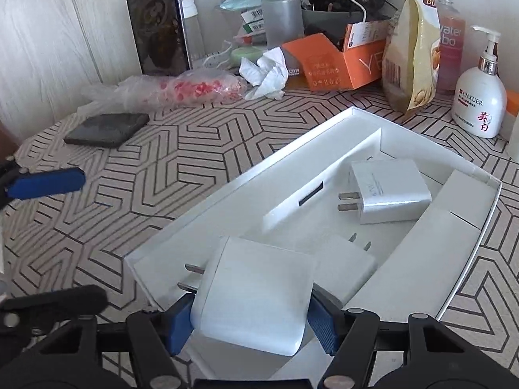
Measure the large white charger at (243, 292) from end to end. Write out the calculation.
Real span ≈ 4.9 cm
Endpoints: (201, 282), (307, 308)
Apparent span = √((307 − 201)² + (308 − 282)²) = 109 px
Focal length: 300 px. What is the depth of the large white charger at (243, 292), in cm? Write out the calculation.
Distance = focal length × real span ÷ apparent span = 300 × 4.9 ÷ 109 = 13.5 cm
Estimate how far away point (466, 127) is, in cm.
28.9
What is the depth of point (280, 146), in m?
0.303
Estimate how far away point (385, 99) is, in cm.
35.7
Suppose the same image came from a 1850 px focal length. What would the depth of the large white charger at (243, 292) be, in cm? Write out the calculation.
Distance = focal length × real span ÷ apparent span = 1850 × 4.9 ÷ 109 = 83.2 cm
